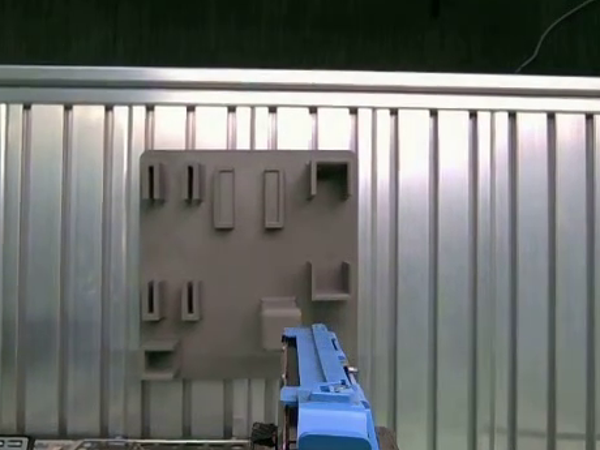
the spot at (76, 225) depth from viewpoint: 49.2 centimetres
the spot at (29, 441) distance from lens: 36.1 centimetres
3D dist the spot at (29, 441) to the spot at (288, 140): 33.2 centimetres
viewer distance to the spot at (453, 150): 51.4 centimetres
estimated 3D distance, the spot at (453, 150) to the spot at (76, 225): 37.5 centimetres
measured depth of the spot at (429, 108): 51.4 centimetres
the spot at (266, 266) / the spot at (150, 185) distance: 13.1 centimetres
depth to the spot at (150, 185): 47.2 centimetres
